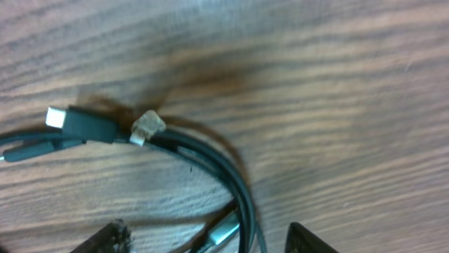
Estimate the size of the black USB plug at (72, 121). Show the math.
Actual size ≈ 3.5 cm
Endpoints: (46, 114), (117, 134)
Size in the image = sqrt((117 - 46)^2 + (134 - 114)^2) = 74 px
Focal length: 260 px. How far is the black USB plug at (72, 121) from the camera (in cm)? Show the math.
Distance = focal length * actual size / size in the image = 260 * 3.5 / 74 = 12.3 cm
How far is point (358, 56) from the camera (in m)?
0.12
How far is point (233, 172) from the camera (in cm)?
13.3
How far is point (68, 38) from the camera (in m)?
0.11
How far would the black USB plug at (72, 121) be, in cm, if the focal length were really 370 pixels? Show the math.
Distance = focal length * actual size / size in the image = 370 * 3.5 / 74 = 17.5 cm
